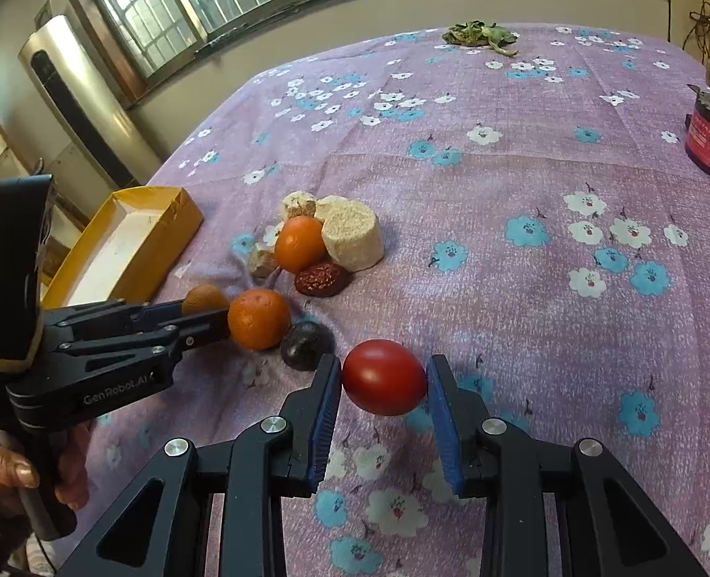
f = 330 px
Which is the more distant of the spot at pixel (617, 61) and the red tomato at (385, 376)?
=> the spot at pixel (617, 61)
Has the spot at pixel (458, 489) got more than 100 millimeters of space between it and the camera?
=> no
Quick one: how much further out is the spot at pixel (501, 14) than the spot at pixel (609, 79)?
=> about 522 millimeters
how far away is the spot at pixel (437, 291) from the camera in this shot
=> about 165 millimeters
Does the spot at pixel (298, 236) sit beyond the 90 millimeters mark from the camera?
=> yes
I'm checking: the spot at pixel (556, 104) further than 160 millimeters from the camera?
=> yes
How distant is the spot at pixel (458, 489) from the red tomato at (385, 376)?
=> about 51 millimeters
Can you measure the spot at pixel (556, 104) to the spot at pixel (617, 61)?
=> about 196 millimeters
